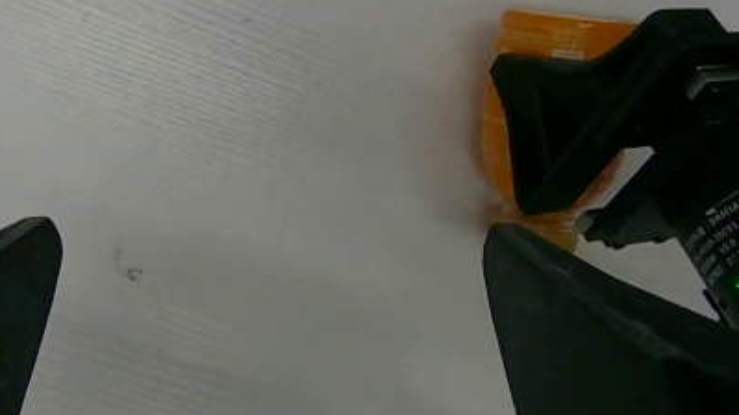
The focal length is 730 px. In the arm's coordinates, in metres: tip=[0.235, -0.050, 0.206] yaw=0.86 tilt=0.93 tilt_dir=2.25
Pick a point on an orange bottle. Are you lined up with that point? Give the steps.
Orange bottle: pixel (538, 34)
Spot straight below the gripper: (187, 200)
Error right in the image ≈ 0.141 m
Error up in the image ≈ 0.072 m
Image right, in the arm's axes = (cos(yaw), sin(yaw)) = (cos(0.86), sin(0.86)) = (0.652, 0.758)
Image up, in the arm's axes = (-sin(yaw), cos(yaw)) = (-0.758, 0.652)
Move = error right × image right + error up × image up = 0.141 × (0.652, 0.758) + 0.072 × (-0.758, 0.652) = (0.037, 0.154) m
New position = tip + move = (0.235, -0.050) + (0.037, 0.154) = (0.272, 0.104) m
Distance to move = √(0.037² + 0.154²) = 0.158 m
Lined up (within 0.02 m)? 0.158 ≥ 0.02, so no
